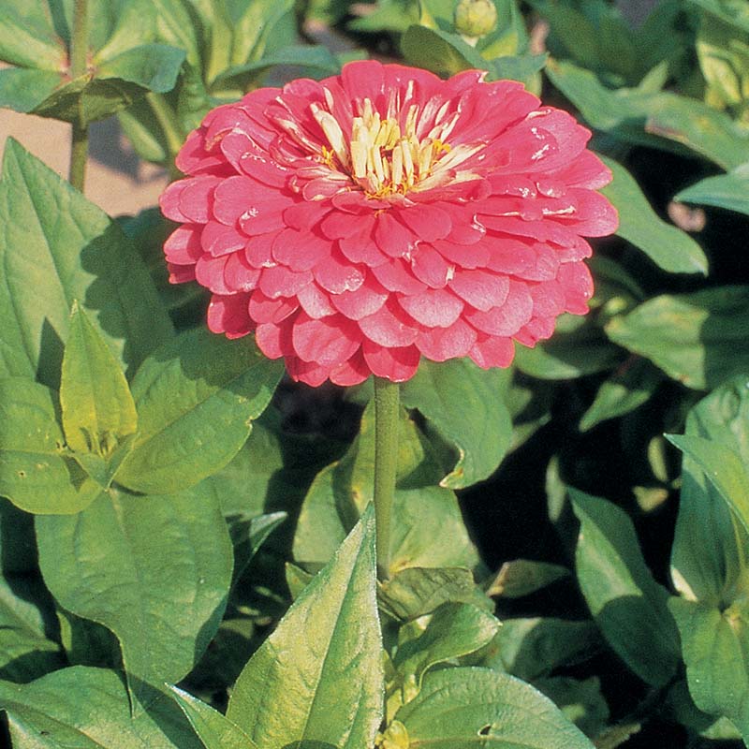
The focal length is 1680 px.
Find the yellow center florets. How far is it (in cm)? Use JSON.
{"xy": [382, 150], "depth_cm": 40.1}
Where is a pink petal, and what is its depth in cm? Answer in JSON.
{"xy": [325, 339], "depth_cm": 36.9}
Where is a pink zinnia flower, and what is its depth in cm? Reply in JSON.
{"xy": [386, 219], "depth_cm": 37.0}
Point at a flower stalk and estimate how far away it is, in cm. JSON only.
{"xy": [386, 465], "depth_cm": 41.0}
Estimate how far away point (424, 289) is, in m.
0.359
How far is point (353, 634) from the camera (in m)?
0.378
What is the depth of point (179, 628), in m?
0.406
